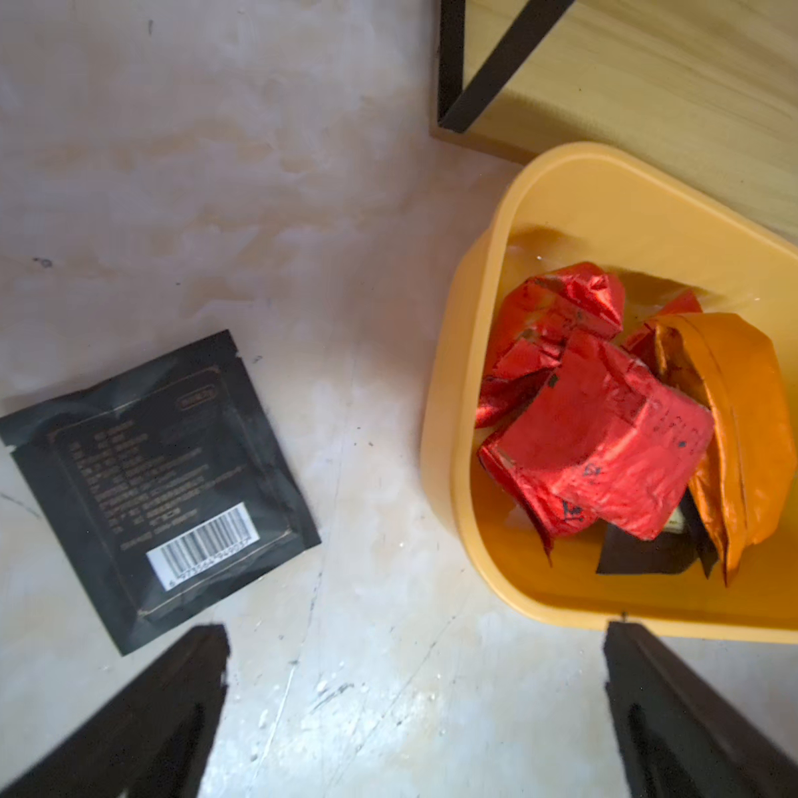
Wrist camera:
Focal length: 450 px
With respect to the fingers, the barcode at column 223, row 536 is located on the left.
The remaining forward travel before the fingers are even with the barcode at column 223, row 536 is 2.7 inches.
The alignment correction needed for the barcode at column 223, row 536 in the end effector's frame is 2.8 inches to the left and 1.4 inches down.
